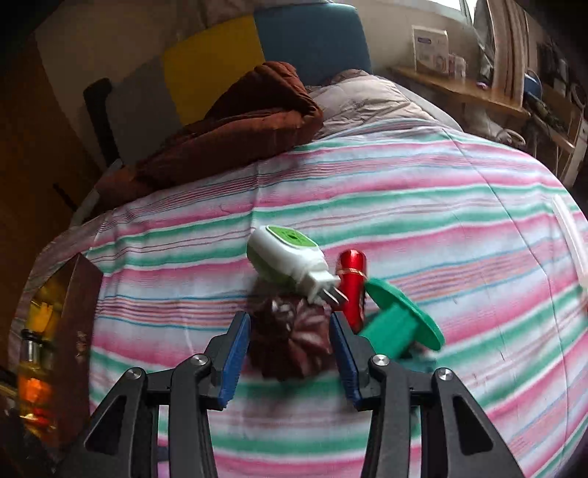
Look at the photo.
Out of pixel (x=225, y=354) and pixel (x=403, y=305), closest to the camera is pixel (x=225, y=354).
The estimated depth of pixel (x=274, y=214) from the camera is 24.9 cm.
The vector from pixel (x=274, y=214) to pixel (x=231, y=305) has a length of 11.1 cm.
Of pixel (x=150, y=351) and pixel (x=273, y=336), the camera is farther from pixel (x=150, y=351).
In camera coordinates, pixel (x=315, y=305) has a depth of 14.9 cm.
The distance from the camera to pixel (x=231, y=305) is 19.4 cm.
